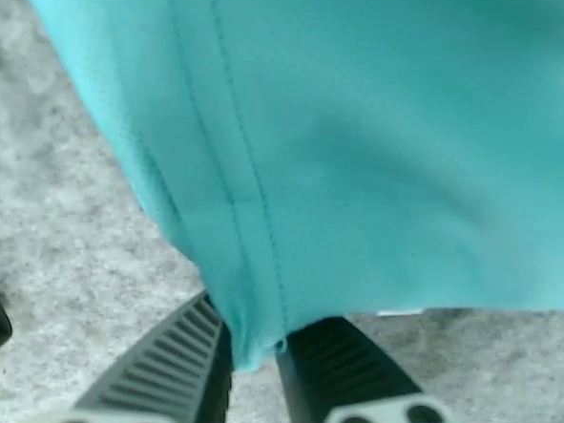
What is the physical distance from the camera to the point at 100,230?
0.374 ft

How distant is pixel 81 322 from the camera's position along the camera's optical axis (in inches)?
5.46

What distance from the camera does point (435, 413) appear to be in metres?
0.075

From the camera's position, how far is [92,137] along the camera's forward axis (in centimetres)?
9.5

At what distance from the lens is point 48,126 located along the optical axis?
3.72 inches

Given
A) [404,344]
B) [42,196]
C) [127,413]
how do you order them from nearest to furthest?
[127,413] → [42,196] → [404,344]

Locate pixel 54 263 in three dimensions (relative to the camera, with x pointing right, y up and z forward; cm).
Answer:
(-6.3, -1.4, 12.1)

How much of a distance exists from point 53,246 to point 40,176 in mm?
24

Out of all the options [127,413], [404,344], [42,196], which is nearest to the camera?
[127,413]

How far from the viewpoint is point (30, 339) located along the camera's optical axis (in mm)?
143

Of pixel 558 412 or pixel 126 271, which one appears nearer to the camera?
pixel 126 271

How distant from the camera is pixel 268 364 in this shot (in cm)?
16.1

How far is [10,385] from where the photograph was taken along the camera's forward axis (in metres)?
0.158

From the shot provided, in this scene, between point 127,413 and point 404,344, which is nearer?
point 127,413

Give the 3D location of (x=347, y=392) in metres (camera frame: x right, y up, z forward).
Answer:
(0.013, -0.036, 0.088)

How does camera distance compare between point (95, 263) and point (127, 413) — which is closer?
point (127, 413)

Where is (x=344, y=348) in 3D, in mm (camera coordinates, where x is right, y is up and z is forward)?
(15, -32, 102)

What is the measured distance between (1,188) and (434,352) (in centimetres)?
15.6

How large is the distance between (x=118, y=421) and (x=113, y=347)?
8.1cm

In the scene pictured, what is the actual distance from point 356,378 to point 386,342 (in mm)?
75

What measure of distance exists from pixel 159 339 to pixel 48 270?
0.155ft

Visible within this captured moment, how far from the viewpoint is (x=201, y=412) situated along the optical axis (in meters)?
0.081

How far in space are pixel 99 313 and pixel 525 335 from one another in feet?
0.503
